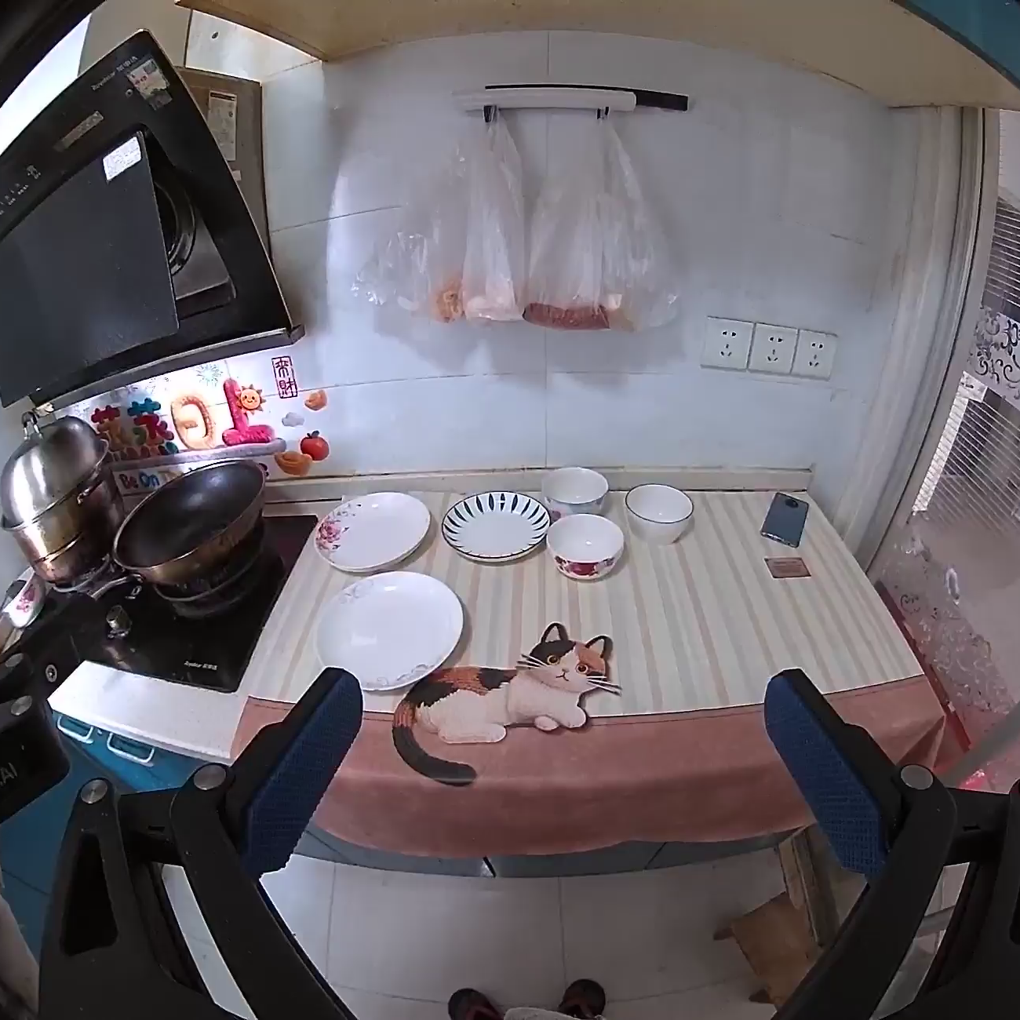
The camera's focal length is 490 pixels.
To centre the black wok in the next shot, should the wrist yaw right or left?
left
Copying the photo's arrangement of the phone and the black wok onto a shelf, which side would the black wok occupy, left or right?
left
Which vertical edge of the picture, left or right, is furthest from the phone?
left
